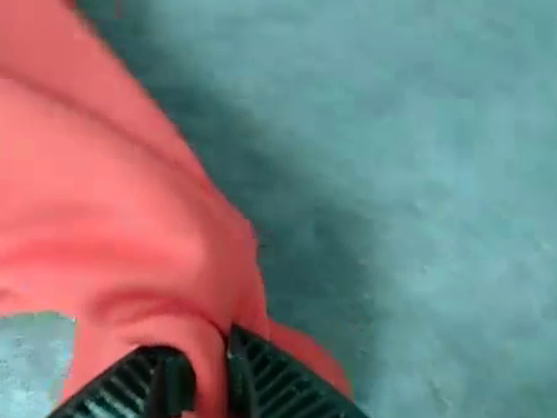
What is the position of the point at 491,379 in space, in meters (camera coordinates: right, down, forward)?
(0.077, 0.062, 0.206)

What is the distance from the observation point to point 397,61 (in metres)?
0.184

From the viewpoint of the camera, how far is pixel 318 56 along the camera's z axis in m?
0.184

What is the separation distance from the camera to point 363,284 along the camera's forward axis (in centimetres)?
20.0

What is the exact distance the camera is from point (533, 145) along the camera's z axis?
189 mm

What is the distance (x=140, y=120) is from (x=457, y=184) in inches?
4.10

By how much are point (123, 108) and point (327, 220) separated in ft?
0.252

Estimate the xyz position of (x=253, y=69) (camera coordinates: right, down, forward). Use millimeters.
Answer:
(-8, -45, 185)

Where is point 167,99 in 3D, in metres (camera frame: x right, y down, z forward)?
(-0.037, -0.036, 0.189)

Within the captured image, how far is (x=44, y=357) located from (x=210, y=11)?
0.138m

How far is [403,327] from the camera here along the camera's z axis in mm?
203

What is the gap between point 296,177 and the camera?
0.629 feet

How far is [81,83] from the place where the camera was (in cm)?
16.7

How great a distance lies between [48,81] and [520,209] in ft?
0.509

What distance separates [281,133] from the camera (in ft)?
0.619

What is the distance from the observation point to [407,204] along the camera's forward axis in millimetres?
193

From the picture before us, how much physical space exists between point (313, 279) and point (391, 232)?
0.032 meters

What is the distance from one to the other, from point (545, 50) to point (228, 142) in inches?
4.05
